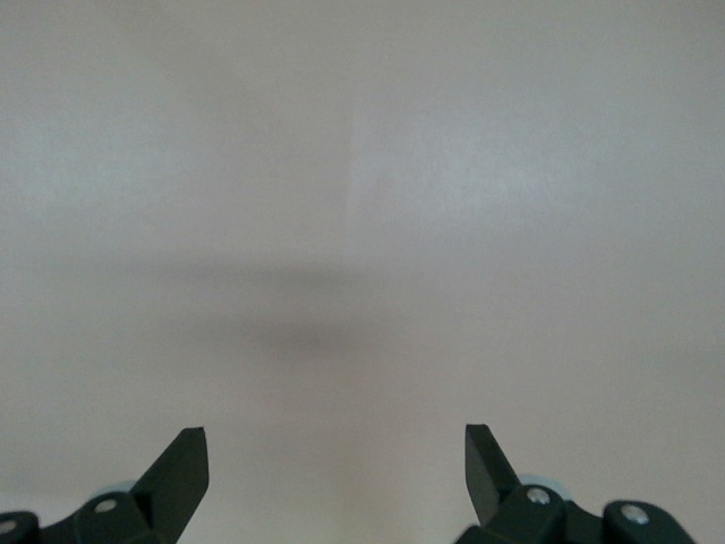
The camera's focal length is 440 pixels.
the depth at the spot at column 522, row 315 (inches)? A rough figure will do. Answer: 23
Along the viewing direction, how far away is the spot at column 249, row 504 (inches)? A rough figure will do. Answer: 26
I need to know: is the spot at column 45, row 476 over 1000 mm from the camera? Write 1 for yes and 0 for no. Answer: 0
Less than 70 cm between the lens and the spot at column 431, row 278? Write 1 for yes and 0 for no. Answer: 1
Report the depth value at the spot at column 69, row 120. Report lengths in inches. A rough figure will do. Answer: 24
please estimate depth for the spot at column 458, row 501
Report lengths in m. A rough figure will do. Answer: 0.64
